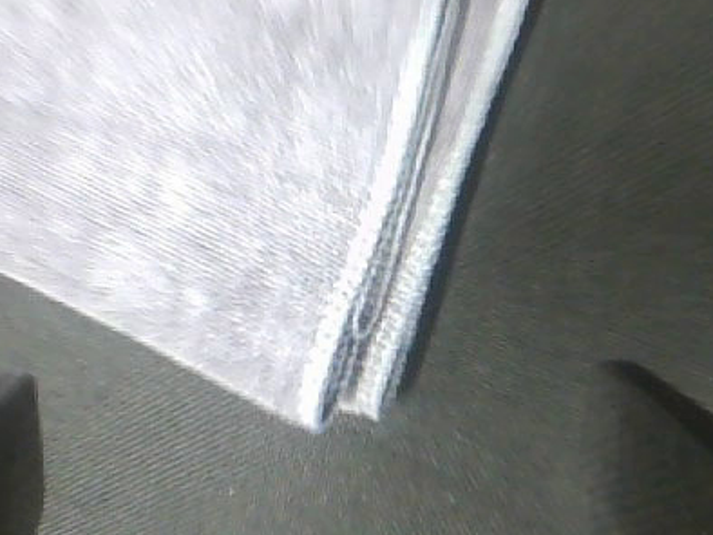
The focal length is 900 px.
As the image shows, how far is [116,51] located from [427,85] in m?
0.084

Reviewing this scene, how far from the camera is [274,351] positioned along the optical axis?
22.1 cm

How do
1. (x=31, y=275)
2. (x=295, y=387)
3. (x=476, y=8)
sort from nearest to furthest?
(x=476, y=8)
(x=295, y=387)
(x=31, y=275)

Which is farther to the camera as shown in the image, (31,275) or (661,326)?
(31,275)

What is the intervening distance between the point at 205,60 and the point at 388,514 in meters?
0.124

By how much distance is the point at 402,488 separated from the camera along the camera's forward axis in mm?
235

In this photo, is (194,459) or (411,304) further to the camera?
(194,459)

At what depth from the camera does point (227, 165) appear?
0.722 feet

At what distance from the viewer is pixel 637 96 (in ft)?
0.628

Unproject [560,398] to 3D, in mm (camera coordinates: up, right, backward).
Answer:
(-30, 46, -213)

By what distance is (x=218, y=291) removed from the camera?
0.227 meters

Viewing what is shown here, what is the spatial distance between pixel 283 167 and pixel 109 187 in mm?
53

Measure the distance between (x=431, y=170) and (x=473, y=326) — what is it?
40 millimetres

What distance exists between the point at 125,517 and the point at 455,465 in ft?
0.359

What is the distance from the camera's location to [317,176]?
0.211 metres

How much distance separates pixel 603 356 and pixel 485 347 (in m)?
0.026

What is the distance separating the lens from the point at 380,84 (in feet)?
0.661

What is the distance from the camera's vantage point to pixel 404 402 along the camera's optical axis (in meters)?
0.229

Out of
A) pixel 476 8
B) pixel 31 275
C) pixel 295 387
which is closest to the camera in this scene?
pixel 476 8

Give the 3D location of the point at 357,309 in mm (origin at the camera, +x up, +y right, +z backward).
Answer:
(-10, 0, -212)

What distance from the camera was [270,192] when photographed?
0.711 ft

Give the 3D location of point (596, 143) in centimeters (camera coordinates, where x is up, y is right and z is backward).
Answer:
(2.7, 5.1, -19.7)
